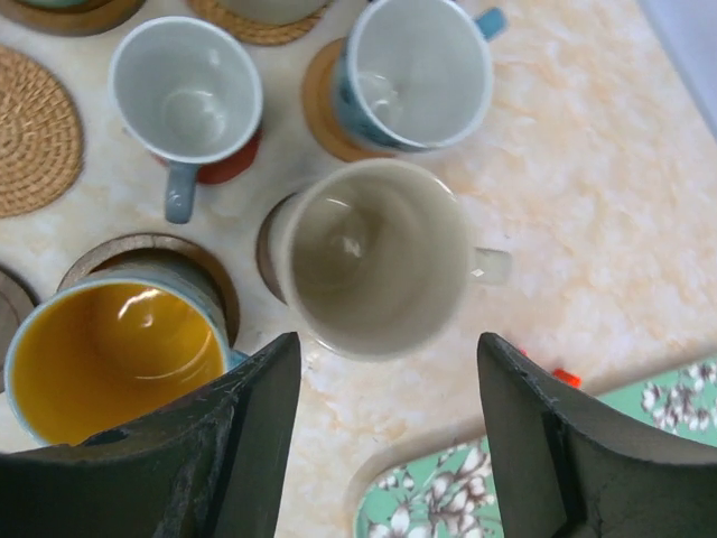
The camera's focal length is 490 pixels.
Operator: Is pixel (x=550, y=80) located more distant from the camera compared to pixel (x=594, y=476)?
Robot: yep
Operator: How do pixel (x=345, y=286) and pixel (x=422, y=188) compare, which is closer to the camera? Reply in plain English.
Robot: Pixel (x=422, y=188) is closer to the camera.
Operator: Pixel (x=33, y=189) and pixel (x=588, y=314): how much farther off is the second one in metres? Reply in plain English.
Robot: It's 0.133 meters farther away.
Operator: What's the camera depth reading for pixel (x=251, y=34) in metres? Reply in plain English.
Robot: Somewhere near 0.328 meters.
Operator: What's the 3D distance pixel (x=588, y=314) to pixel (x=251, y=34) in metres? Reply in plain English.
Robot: roughly 0.365 meters
